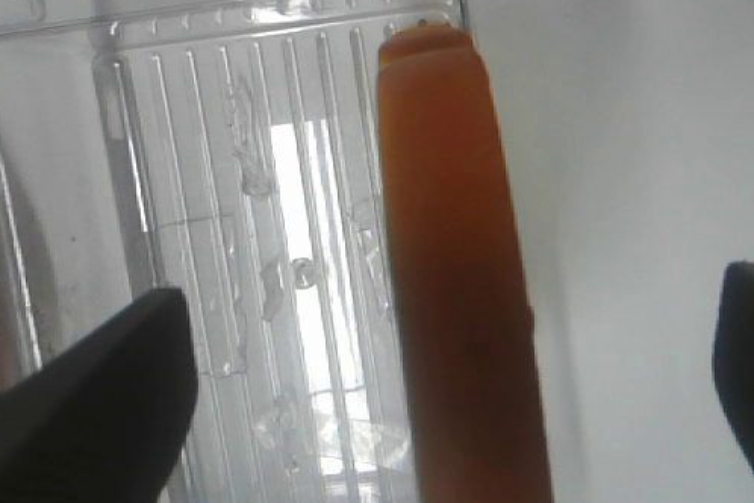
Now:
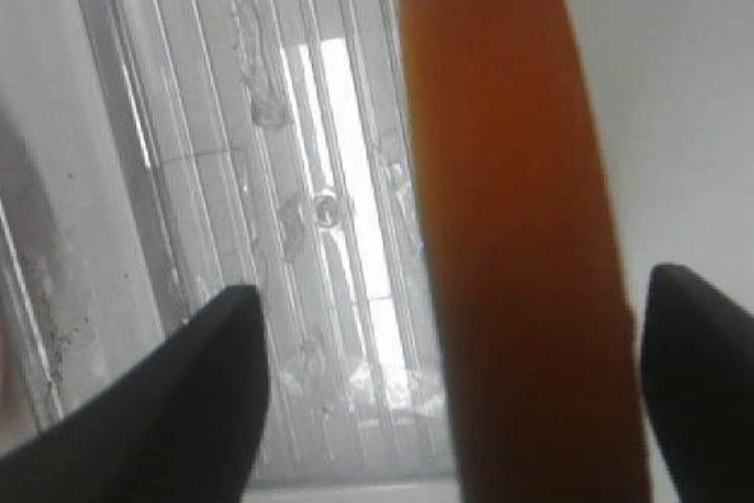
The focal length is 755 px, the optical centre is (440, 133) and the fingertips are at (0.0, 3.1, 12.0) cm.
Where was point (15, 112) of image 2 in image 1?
[34, 180]
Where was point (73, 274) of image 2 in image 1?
[74, 327]
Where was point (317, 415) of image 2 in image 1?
[287, 468]
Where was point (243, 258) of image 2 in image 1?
[225, 317]
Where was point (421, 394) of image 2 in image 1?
[384, 447]
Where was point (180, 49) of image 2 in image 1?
[181, 125]
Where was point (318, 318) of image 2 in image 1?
[292, 375]
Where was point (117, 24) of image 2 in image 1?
[126, 103]
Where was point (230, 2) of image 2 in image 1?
[228, 86]
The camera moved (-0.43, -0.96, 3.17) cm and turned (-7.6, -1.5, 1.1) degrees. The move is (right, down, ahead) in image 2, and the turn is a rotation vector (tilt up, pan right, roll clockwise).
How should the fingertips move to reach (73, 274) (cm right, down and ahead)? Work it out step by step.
Same point in image 1: (74, 327)
Lens distortion: small
Corrected for the turn = (74, 327) rotated by (7.6, 1.5, -1.1) degrees = (110, 228)
Parallax in y = 228 - 274 = -46 px
Pixels from centre = 228 - 133 = 95 px
Depth = (focal length * move down - pixels from centre * move ahead) / parallax = (755 * (-0.96) - 95 * 3.17) / (-46) = (-724.8 - 301.15) / (-46) = -1025.95 / (-46) = 22.3 cm
Right of the camera = (x - centre x) * depth / focal length = (73 - 440) * 22.3 / 755 = -10.8 cm
Down from the camera = (y - centre y) * depth / focal length = (274 - 133) * 22.3 / 755 = 4.2 cm
Offset = (right, down, depth) - fingertips = (-10.8, 4.2, 22.3) - (0.0, 3.1, 12.0) = (-10.8, 1.1, 10.3) cm
Would the fingertips close on that exact spot? no
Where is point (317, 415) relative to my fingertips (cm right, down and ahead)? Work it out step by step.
Same point in image 1: (287, 468)
Lens distortion: small
Corrected for the turn = (287, 468) rotated by (7.6, 1.5, -1.1) degrees = (319, 355)
Parallax in y = 355 - 415 = -60 px
Pixels from centre = 355 - 133 = 222 px
Depth = (focal length * move down - pixels from centre * move ahead) / parallax = (755 * (-0.96) - 222 * 3.17) / (-60) = (-724.8 - 703.74) / (-60) = -1428.54 / (-60) = 23.8 cm
Right of the camera = (x - centre x) * depth / focal length = (317 - 440) * 23.8 / 755 = -3.9 cm
Down from the camera = (y - centre y) * depth / focal length = (415 - 133) * 23.8 / 755 = 8.9 cm
Offset = (right, down, depth) - fingertips = (-3.9, 8.9, 23.8) - (0.0, 3.1, 12.0) = (-3.9, 5.8, 11.8) cm
Would the fingertips close on that exact spot? no
